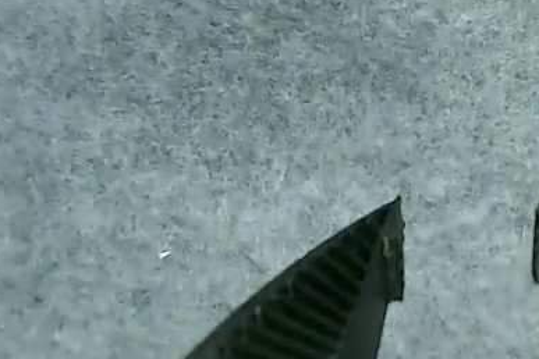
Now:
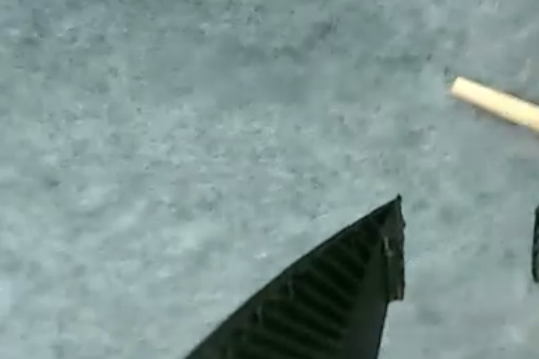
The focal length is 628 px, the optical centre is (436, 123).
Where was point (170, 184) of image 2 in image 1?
[512, 185]
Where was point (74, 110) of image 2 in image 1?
[441, 95]
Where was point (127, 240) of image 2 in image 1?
[452, 235]
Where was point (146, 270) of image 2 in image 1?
[461, 272]
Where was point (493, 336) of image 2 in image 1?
out of view
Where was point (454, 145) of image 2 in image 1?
out of view
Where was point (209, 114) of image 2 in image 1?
out of view
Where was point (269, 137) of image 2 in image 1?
out of view
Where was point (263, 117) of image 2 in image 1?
out of view
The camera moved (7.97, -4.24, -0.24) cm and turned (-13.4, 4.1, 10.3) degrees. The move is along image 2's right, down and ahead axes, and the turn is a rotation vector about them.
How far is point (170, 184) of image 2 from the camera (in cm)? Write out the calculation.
In image 1: (512, 185)
Lens distortion: small
Without the rotation = (512, 185) rotated by (13.4, -4.1, -10.3) degrees = (464, 28)
Disparity in x = 464 - 170 = 294 px
Pixels from centre = 464 - 436 = 28 px
Depth = (focal length * move right - pixels from centre * move ahead) / disparity = (628 * 7.97 - 28 * (-0.24)) / 294 = (5005.16 - (-6.72)) / 294 = 5011.88 / 294 = 17.0 cm
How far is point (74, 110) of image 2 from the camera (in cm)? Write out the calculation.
In image 1: (441, 95)
Lens distortion: small
Without the rotation = (441, 95) rotated by (13.4, -4.1, -10.3) degrees = (376, -52)
Disparity in x = 376 - 74 = 302 px
Pixels from centre = 376 - 436 = -60 px
Depth = (focal length * move right - pixels from centre * move ahead) / disparity = (628 * 7.97 - (-60) * (-0.24)) / 302 = (5005.16 - 14.4) / 302 = 4990.76 / 302 = 16.5 cm
